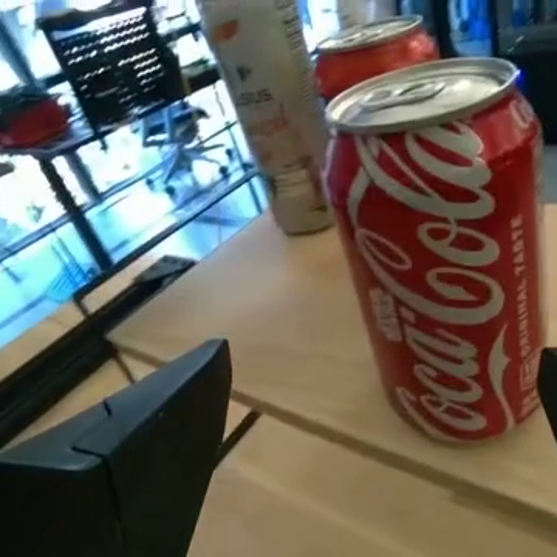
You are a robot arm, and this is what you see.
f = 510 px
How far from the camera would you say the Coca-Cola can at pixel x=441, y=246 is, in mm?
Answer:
Depth: 137 millimeters.
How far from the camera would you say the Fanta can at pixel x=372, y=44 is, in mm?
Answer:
Depth: 230 millimeters.
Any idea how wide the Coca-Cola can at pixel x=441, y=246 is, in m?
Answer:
Something like 0.058 meters.
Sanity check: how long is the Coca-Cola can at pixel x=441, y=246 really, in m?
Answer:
About 0.131 meters, I think.
